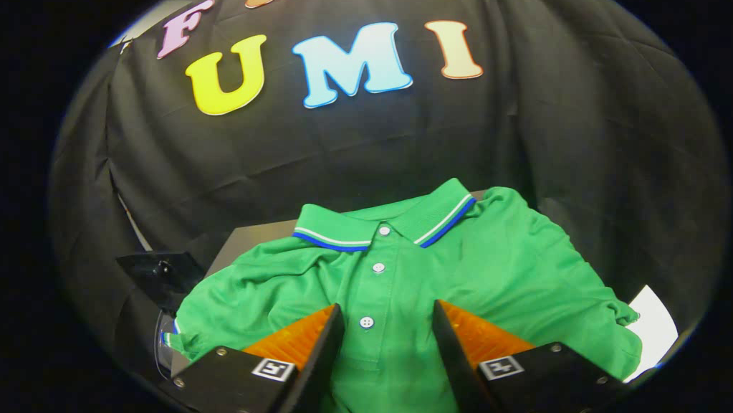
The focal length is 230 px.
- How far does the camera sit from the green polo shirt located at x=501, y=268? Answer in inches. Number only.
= 5.9
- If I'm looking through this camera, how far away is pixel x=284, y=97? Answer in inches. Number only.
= 26.0
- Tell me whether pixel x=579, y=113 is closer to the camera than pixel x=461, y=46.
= Yes.
